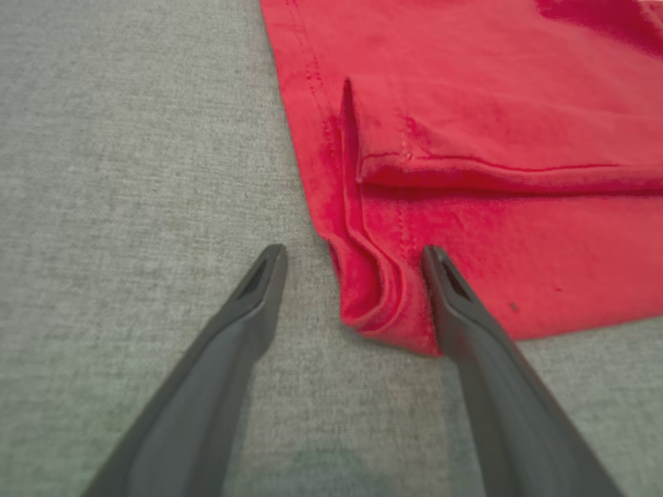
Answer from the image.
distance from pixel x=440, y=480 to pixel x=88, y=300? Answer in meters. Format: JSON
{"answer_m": 0.093}
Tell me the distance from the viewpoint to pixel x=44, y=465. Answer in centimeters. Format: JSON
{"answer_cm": 6.8}
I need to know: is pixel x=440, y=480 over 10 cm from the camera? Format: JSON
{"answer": false}
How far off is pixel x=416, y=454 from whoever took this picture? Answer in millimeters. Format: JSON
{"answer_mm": 77}
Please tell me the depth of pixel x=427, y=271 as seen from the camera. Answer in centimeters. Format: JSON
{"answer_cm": 9.1}
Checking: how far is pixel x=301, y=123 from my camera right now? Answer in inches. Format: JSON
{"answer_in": 4.6}
